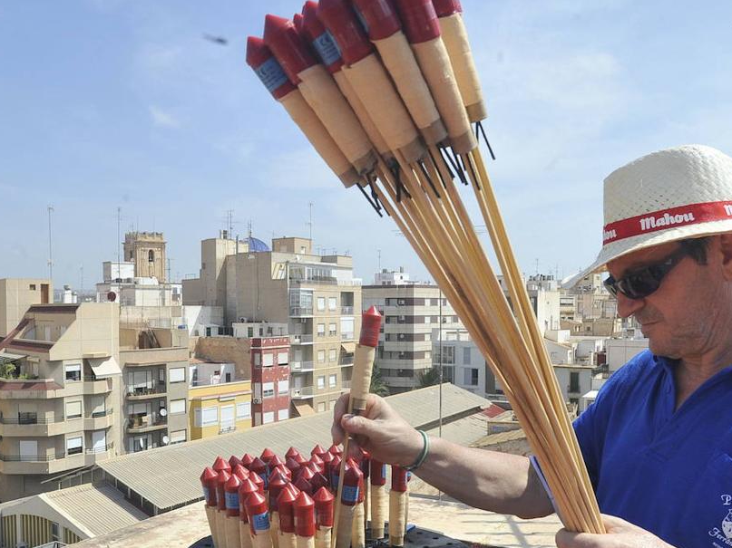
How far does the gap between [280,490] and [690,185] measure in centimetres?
98

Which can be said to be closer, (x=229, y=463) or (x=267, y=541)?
(x=267, y=541)

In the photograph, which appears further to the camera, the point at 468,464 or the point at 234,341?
the point at 234,341

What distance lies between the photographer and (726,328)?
140cm

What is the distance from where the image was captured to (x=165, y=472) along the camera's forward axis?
60.8ft

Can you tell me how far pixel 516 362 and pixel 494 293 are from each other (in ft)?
0.42

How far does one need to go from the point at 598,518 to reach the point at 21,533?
19.7 m

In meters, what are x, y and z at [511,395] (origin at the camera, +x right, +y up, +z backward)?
(0.26, -0.22, -1.29)

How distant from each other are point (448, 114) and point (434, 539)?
1.10 meters

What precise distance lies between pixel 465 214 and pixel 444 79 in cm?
23

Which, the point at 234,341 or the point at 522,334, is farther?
the point at 234,341

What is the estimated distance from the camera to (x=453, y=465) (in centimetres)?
179

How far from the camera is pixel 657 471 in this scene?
4.58ft

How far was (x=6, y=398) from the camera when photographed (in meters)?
25.2

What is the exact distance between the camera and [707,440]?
1.32 metres

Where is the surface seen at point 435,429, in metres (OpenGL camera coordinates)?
(2.11, -4.68, -21.91)

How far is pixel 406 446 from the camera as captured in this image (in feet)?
5.67

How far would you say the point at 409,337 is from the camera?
42008 millimetres

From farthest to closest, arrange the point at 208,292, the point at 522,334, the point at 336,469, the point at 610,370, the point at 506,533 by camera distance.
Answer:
the point at 208,292, the point at 610,370, the point at 506,533, the point at 336,469, the point at 522,334

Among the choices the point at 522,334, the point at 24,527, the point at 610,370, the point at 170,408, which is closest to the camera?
the point at 522,334

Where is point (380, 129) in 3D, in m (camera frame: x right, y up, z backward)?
(0.02, 0.23, -1.19)

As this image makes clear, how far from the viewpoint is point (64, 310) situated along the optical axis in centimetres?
2706

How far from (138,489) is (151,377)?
1253 centimetres
